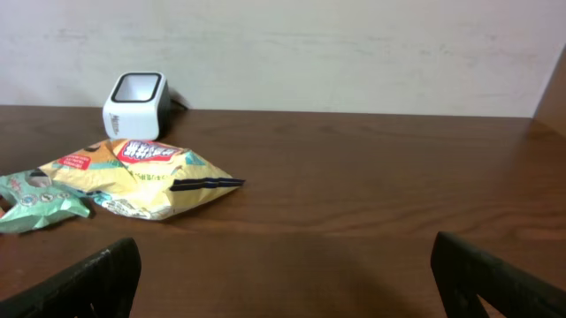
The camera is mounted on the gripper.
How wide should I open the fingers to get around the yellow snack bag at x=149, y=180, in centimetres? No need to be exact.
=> 9
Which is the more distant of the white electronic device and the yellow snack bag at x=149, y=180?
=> white electronic device
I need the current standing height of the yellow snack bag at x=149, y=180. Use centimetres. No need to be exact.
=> 7
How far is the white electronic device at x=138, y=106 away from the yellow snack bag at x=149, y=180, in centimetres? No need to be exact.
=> 20
